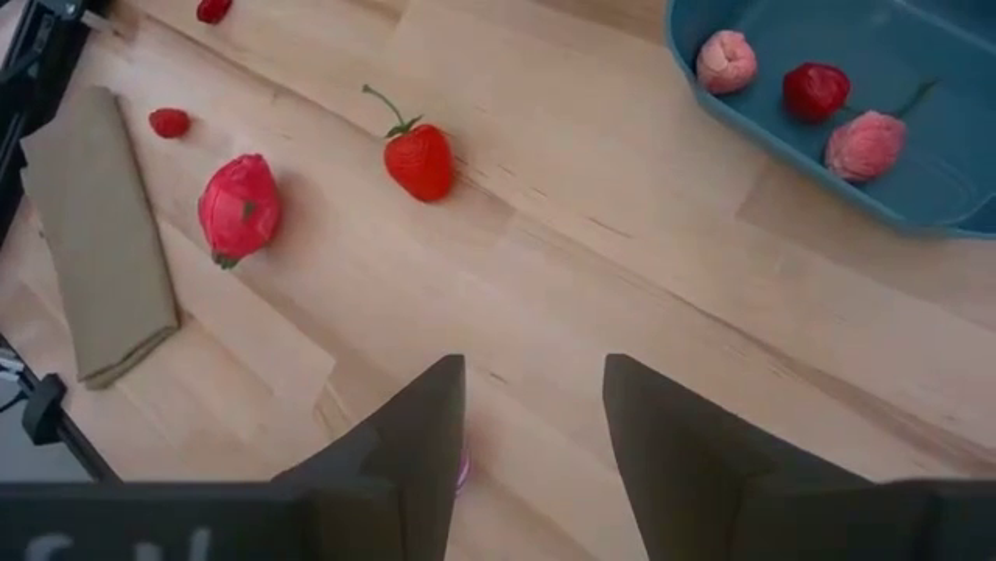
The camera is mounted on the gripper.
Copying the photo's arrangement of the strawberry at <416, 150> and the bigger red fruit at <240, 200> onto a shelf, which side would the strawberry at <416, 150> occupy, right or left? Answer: Right
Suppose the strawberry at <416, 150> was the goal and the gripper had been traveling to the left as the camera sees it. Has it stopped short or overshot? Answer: Stopped short
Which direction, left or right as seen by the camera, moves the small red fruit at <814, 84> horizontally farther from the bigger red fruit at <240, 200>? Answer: Right
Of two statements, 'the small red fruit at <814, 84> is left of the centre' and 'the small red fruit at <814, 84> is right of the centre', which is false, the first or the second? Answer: The first
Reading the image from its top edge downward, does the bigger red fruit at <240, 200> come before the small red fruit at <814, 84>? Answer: No
